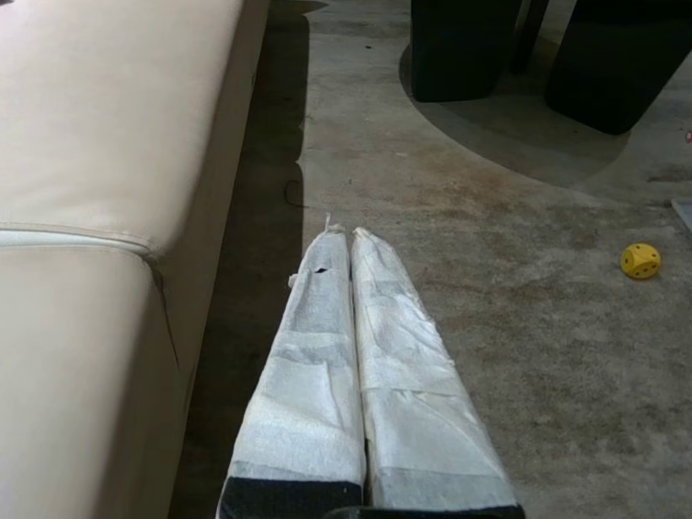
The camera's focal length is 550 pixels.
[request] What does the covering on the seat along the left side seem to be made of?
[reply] It seems to be made of smooth leather or a leather-like material.
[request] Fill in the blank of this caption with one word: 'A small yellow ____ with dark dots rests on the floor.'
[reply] Die
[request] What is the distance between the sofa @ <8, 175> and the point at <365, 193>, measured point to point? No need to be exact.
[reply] Somewhere around 83 cm.
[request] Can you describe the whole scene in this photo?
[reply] A gripper with two fingers wrapped in whitish material points out over a worn, grey-brown floor. A padded beige piece of furniture runs along the left, and dark furniture legs or bases stand at the top right. A small yellow object with dark dots lies on the floor to the right.
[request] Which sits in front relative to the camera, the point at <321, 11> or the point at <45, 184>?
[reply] The point at <45, 184> is closest.
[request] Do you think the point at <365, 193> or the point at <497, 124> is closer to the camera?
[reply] The point at <365, 193>, it seems.
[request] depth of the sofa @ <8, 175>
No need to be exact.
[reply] Around 50 cm.
